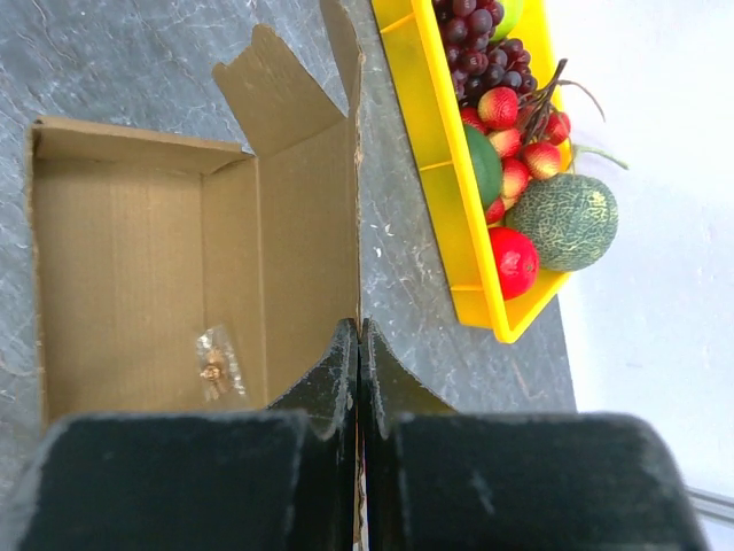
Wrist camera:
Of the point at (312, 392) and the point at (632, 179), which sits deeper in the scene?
The point at (632, 179)

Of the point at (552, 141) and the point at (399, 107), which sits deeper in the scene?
The point at (552, 141)

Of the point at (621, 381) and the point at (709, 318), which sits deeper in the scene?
The point at (621, 381)

